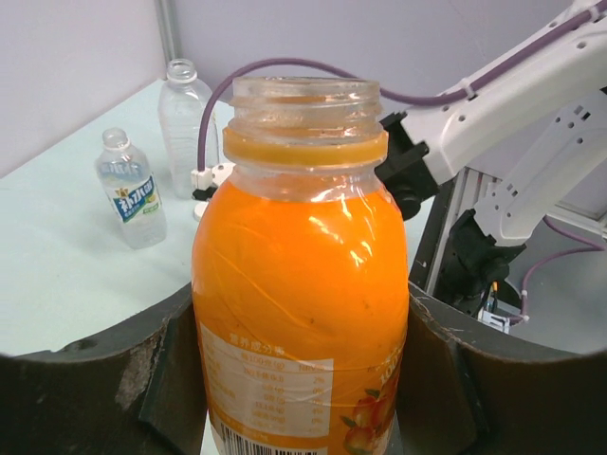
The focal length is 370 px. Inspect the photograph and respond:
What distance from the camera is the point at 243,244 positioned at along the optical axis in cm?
8.5

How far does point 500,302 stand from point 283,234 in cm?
59.9

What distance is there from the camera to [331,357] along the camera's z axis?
0.087 metres

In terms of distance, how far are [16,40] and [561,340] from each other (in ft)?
3.186

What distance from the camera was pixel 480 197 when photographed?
740 millimetres

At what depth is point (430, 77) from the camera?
0.705m

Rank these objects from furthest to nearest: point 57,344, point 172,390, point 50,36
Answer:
point 50,36 > point 57,344 > point 172,390

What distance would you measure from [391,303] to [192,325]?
0.181 feet

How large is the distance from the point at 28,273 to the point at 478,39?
2.639 feet

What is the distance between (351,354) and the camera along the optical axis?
8.7 centimetres

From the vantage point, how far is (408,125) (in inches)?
12.87

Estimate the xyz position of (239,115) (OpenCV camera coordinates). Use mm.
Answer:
(-16, -27, 88)

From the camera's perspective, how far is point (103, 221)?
0.606 meters

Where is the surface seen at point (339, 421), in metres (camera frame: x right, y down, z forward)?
(0.008, 0.049, 0.094)

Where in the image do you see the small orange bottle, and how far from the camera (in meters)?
(299, 284), 0.082 meters

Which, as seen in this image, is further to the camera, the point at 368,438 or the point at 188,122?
the point at 188,122

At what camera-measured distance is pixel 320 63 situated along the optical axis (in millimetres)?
775

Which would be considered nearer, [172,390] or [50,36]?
[172,390]
